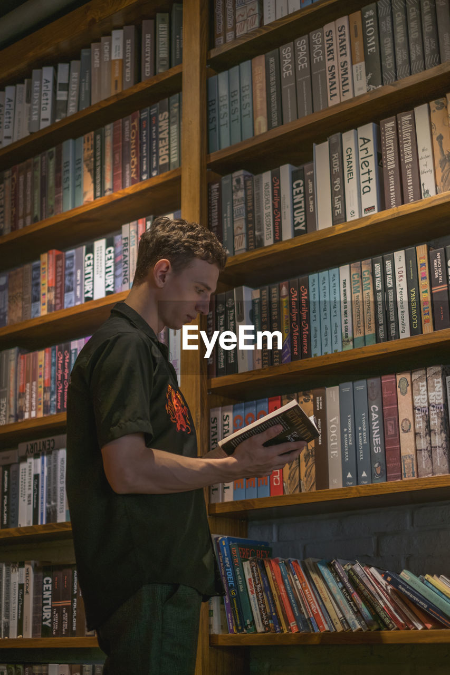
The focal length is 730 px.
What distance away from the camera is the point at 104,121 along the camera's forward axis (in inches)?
105

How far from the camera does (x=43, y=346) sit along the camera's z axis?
281 cm

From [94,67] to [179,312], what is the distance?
1437 millimetres

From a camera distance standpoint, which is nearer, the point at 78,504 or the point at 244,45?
the point at 78,504

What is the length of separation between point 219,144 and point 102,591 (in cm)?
146

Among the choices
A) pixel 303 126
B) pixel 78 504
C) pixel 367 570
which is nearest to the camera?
pixel 78 504

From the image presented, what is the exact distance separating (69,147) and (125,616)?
72.9 inches

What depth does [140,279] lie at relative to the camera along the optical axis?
1.62 metres

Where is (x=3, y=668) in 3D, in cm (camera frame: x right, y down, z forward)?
(-69, 103, 228)

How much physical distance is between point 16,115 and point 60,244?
541 mm

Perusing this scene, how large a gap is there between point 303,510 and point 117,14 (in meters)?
1.79

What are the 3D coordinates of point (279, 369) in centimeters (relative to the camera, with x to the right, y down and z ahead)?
(15, 9, 196)

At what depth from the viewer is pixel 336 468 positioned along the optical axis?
182cm

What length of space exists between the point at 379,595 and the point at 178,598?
1.90 feet

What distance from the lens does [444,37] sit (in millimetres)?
1867

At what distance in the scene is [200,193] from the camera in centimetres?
220

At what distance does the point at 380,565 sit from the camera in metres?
1.93

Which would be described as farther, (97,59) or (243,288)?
(97,59)

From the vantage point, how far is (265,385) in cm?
210

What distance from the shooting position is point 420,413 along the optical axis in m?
1.72

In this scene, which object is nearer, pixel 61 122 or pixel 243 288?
pixel 243 288

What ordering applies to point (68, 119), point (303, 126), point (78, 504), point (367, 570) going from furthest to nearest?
point (68, 119), point (303, 126), point (367, 570), point (78, 504)

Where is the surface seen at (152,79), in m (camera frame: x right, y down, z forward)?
(-0.24, -0.85, 2.42)
